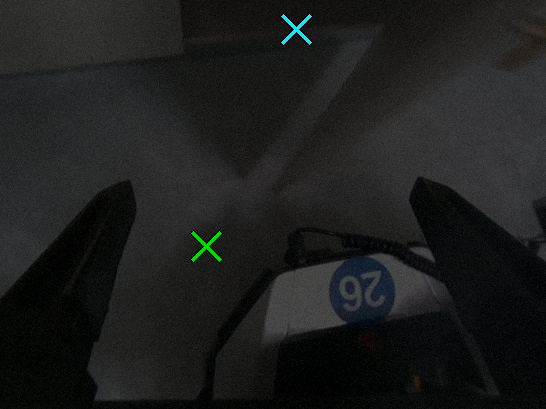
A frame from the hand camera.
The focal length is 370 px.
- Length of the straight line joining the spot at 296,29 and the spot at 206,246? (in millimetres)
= 442
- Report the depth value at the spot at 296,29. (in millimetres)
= 693
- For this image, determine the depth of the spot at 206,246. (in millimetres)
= 720
